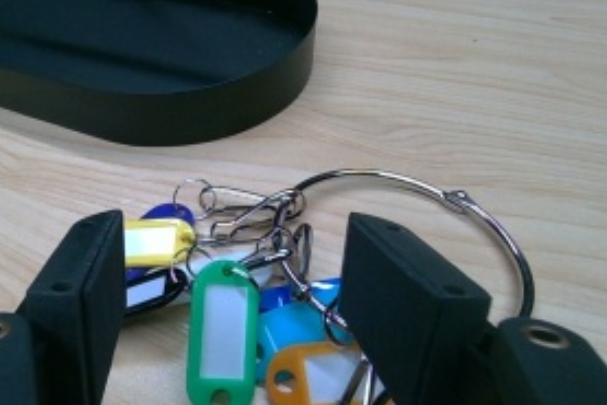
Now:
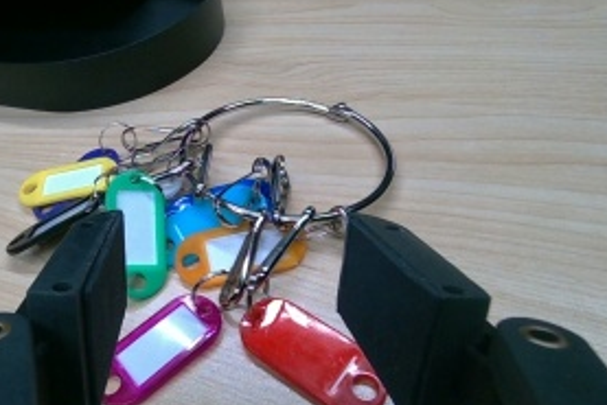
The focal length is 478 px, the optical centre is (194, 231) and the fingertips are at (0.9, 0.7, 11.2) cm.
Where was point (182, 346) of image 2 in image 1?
out of view
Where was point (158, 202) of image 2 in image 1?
[252, 301]
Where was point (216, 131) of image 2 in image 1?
[310, 202]
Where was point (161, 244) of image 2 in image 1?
[250, 352]
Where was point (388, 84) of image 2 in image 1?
[510, 169]
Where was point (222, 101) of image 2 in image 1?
[314, 163]
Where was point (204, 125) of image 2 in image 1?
[299, 196]
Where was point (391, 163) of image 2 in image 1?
[529, 282]
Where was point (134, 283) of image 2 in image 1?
[214, 399]
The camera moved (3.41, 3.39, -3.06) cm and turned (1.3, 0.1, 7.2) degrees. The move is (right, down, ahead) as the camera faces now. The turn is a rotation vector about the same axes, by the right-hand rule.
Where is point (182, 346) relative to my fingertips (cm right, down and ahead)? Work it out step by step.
Same point in image 1: out of view, so can't triangulate
Depth: about 15.2 cm
Right of the camera = (x - centre x) * depth / focal length = (182 - 194) * 15.2 / 478 = -0.4 cm
Down from the camera = (y - centre y) * depth / focal length = (346 - 231) * 15.2 / 478 = 3.7 cm
Offset = (right, down, depth) - fingertips = (-0.4, 3.7, 15.2) - (0.9, 0.7, 11.2) = (-1.3, 3.0, 4.0) cm
Between the fingers? no
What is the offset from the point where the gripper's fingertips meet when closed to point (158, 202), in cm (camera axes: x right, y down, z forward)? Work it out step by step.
Same point in image 1: (252, 301)
Lens distortion: small
With the camera's turn undone = (252, 301) rotated by (-1.3, -0.1, -7.2) degrees = (260, 304)
Shift in x = 260 - 158 = 102 px
Pixels from centre = 260 - 194 = 66 px
Depth = (focal length * move right - pixels from centre * move ahead) / shift = (478 * 3.41 - 66 * (-3.06)) / 102 = (1629.98 - (-201.96)) / 102 = 1831.94 / 102 = 18.0 cm
Right of the camera = (x - centre x) * depth / focal length = (158 - 194) * 18.0 / 478 = -1.4 cm
Down from the camera = (y - centre y) * depth / focal length = (202 - 231) * 18.0 / 478 = -1.1 cm
Offset = (right, down, depth) - fingertips = (-1.4, -1.1, 18.0) - (0.9, 0.7, 11.2) = (-2.3, -1.8, 6.8) cm
Between the fingers? no
